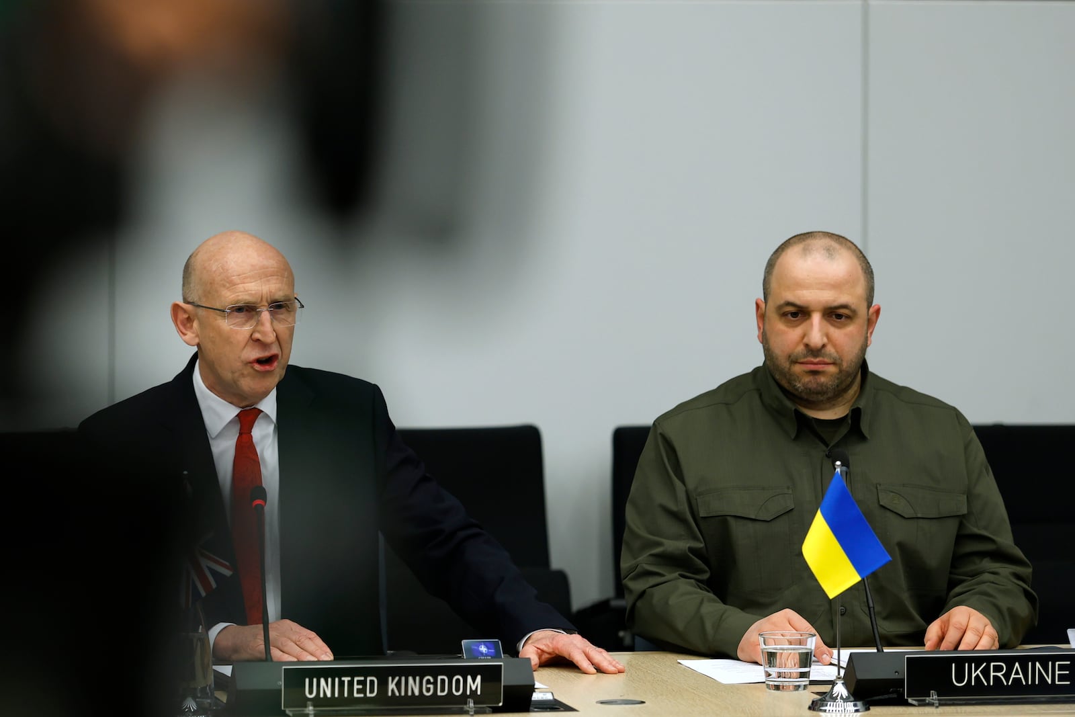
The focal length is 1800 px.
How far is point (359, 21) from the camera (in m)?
2.399
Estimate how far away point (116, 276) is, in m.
2.340
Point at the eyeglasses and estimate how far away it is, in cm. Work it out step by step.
Pixel: (255, 313)
Edge pixels: (183, 302), (304, 308)
Size in the image = sqrt((304 - 183)**2 + (308 - 302)**2) = 121 px
True size ~ 17.7 cm
Distance from the camera = focal length * true size / size in the image = 1800 * 17.7 / 121 = 263.3 cm
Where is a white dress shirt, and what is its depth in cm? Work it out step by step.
Pixel: (269, 471)
Edge pixels: (196, 363), (277, 619)
Size in the image = sqrt((277 - 196)**2 + (619 - 363)**2) = 269 px
True size ~ 46.5 cm
Distance from the camera = focal length * true size / size in the image = 1800 * 46.5 / 269 = 311.2 cm
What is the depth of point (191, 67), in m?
2.353
